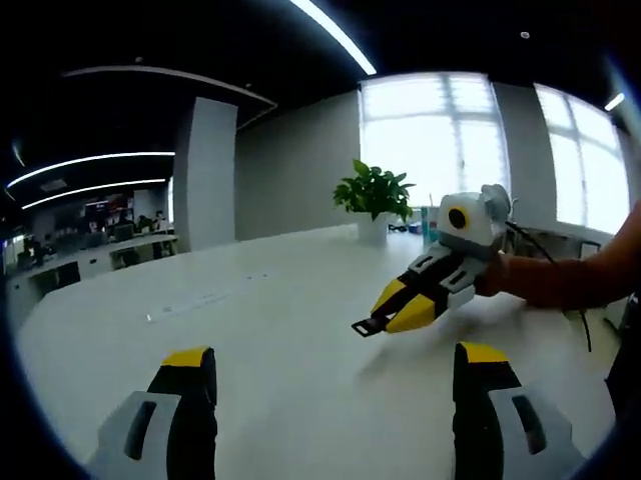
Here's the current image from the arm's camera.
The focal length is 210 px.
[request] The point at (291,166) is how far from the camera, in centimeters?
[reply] The depth is 269.4cm.
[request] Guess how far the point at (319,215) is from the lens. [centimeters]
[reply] The point at (319,215) sits about 263.1cm away.
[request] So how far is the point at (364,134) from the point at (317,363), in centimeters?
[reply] It comes to 259.4cm.
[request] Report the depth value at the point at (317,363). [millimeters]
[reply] It's about 186mm away.
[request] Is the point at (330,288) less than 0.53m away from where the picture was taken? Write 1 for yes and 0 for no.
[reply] 1
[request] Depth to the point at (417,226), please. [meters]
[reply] It's 1.150m away.
